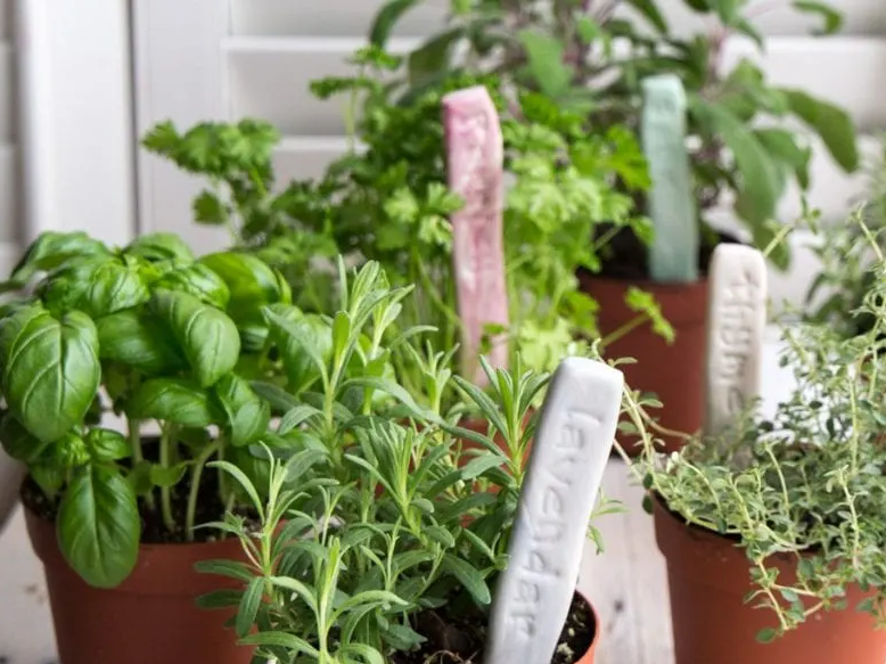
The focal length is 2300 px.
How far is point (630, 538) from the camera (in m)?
1.085
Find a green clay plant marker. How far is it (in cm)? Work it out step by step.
Pixel: (671, 182)
Opposite edges: (663, 75), (678, 283)
Size in the image = sqrt((678 - 663)^2 + (283 - 75)^2) = 209 px
True size: about 10.2 cm
Distance from the camera = focal length * true size / size in the image = 2300 * 10.2 / 209 = 112.2 cm
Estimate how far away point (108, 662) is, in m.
0.905
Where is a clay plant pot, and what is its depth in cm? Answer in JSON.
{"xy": [149, 652], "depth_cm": 90.2}
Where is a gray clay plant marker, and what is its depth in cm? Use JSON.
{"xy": [550, 525], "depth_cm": 80.7}
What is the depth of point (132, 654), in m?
0.902
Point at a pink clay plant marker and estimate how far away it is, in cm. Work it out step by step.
Pixel: (478, 222)
Opposite edges: (470, 89), (483, 383)
Size in the image = sqrt((483 - 470)^2 + (383 - 89)^2) = 294 px
True size: about 13.1 cm
Distance from the camera = focal length * true size / size in the image = 2300 * 13.1 / 294 = 102.5 cm
